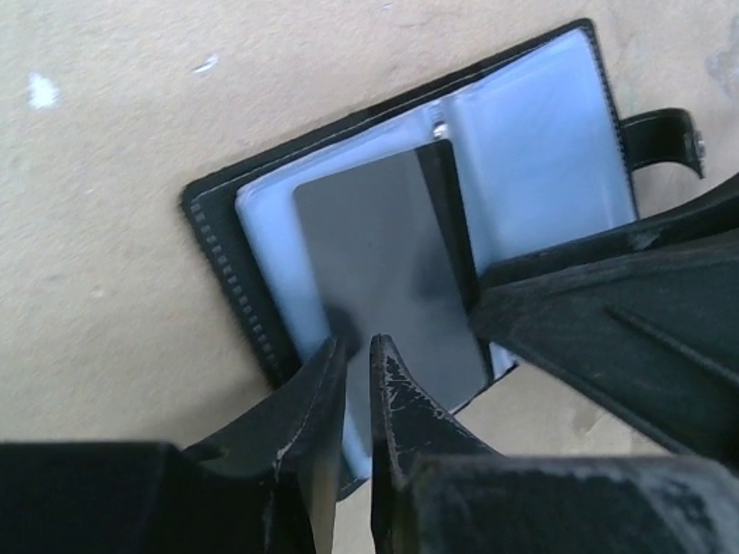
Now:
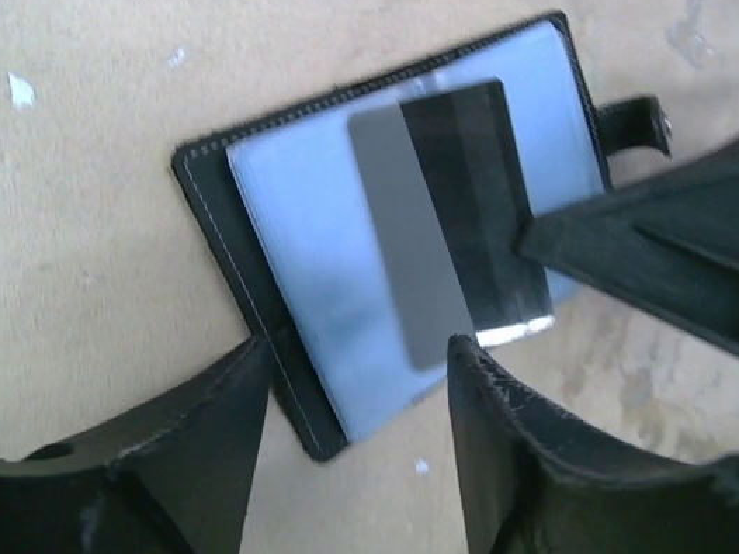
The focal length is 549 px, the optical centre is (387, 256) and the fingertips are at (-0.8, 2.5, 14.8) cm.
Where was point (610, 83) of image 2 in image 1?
[645, 109]
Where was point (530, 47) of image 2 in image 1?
[558, 58]
